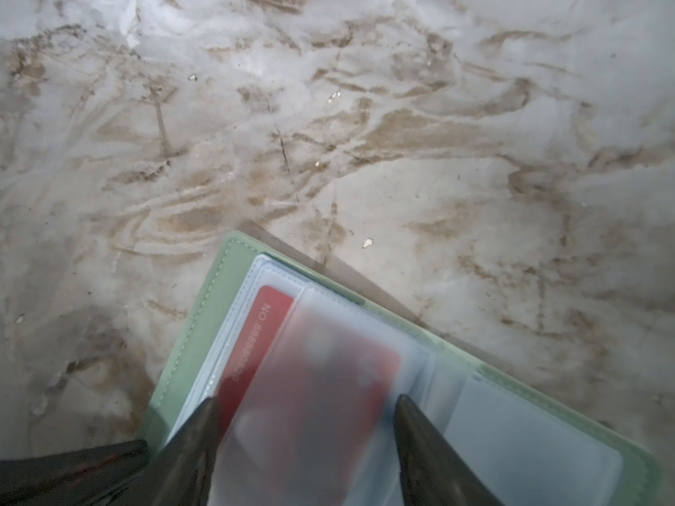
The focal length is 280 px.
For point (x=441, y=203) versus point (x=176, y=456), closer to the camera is point (x=176, y=456).
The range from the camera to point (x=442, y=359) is 0.10 m.
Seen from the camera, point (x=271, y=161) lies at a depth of 0.12 m.
